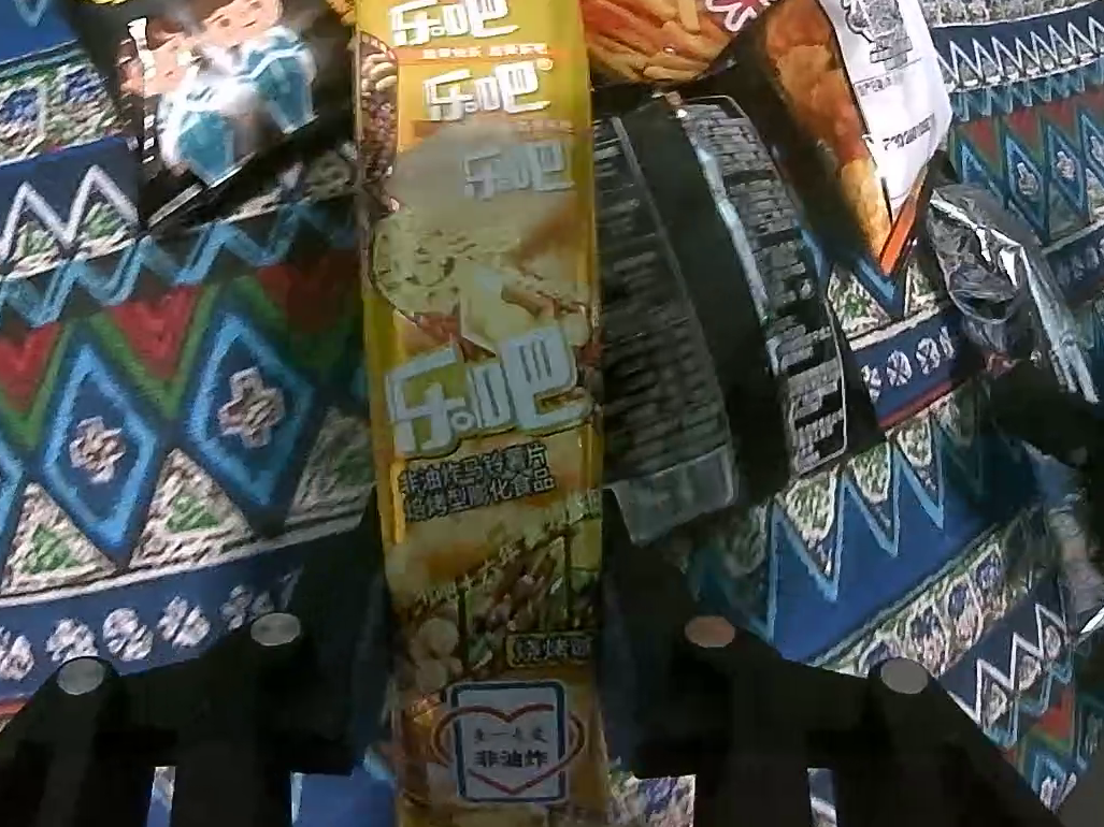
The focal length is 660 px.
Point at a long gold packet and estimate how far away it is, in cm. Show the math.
Pixel: (470, 44)
Opposite edges: (377, 465), (600, 455)
Span in the image = √((600 − 377)² + (465 − 455)²) = 223 px
True span ≈ 3.2 cm
Distance from the camera = focal length × true span ÷ span in the image = 660 × 3.2 ÷ 223 = 9.5 cm
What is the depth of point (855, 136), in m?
0.131
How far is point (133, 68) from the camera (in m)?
0.116
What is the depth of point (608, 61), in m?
0.134
